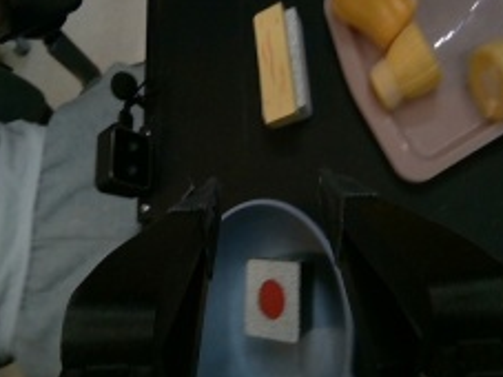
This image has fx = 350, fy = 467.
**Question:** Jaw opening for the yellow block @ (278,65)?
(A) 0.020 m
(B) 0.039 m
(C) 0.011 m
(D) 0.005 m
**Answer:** (B) 0.039 m

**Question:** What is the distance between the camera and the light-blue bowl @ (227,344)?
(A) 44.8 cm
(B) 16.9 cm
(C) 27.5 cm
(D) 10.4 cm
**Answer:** (C) 27.5 cm

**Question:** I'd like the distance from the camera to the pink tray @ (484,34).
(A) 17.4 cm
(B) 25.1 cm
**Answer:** (B) 25.1 cm

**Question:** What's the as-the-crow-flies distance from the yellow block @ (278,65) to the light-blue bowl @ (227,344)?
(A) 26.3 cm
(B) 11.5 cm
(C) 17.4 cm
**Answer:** (C) 17.4 cm

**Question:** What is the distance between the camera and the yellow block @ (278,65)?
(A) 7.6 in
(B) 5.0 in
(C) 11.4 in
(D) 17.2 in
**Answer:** (C) 11.4 in

